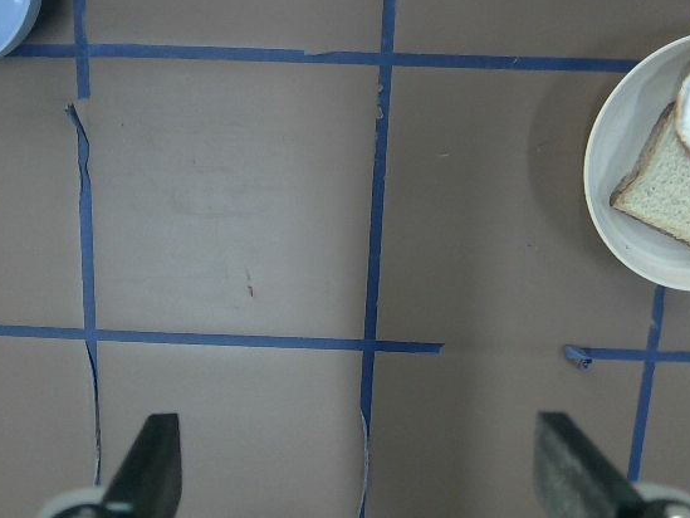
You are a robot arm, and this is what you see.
<question>In a 1x2 grid whose cells are indexed by decreasing x, which cell contains the bread at [662, 191], column 0 or column 1?</question>
<answer>column 0</answer>
<question>Does a leftward nudge carry the plate at [669, 263] away from the centre or toward the centre of the image?</question>
<answer>toward the centre</answer>
